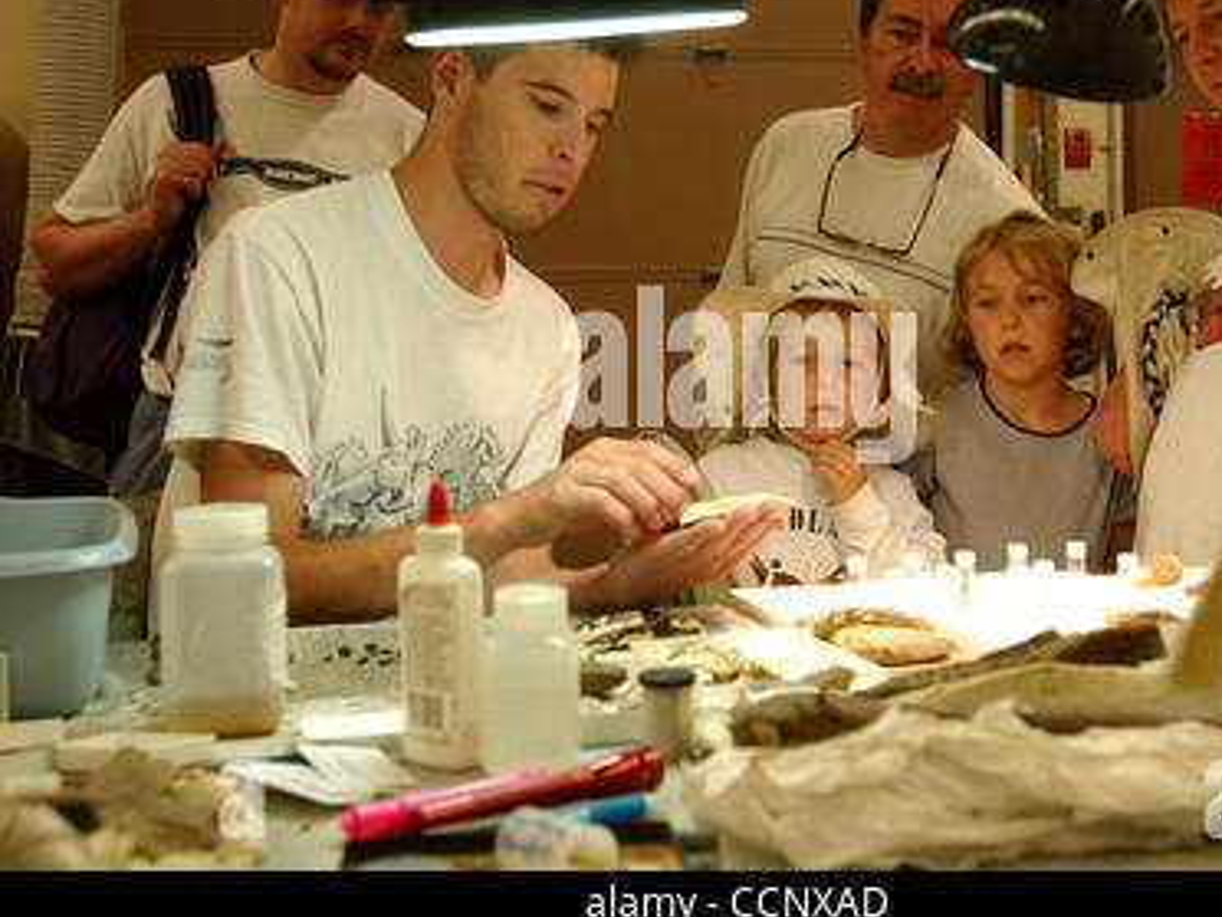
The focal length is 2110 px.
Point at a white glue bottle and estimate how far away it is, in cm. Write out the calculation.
Position in the image: (441, 642)
Edge pixels: (438, 481), (441, 767)
Span in the image = √((441 − 438)² + (767 − 481)²) = 286 px
Physical span ≈ 16.5 cm
Depth = focal length × physical span / span in the image = 2110 × 16.5 / 286 = 121.7 cm
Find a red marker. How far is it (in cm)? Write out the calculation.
Position in the image: (553, 787)
Edge pixels: (418, 816), (661, 764)
Span in the image = √((661 − 418)² + (816 − 764)²) = 249 px
Physical span ≈ 13.8 cm
Depth = focal length × physical span / span in the image = 2110 × 13.8 / 249 = 116.9 cm
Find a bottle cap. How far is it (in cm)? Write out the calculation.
Position in the image: (221, 527)
Edge pixels: (175, 527), (264, 524)
Span in the image = √((264 − 175)² + (527 − 524)²) = 89 px
Physical span ≈ 5.3 cm
Depth = focal length × physical span / span in the image = 2110 × 5.3 / 89 = 125.7 cm
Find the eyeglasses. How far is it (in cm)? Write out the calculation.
Position in the image: (885, 248)
Edge pixels: (816, 218), (937, 192)
Span in the image = √((937 − 816)² + (218 − 192)²) = 124 px
Physical span ≈ 12.9 cm
Depth = focal length × physical span / span in the image = 2110 × 12.9 / 124 = 219.5 cm
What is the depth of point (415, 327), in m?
1.69
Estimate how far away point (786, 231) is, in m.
2.24
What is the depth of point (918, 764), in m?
1.10
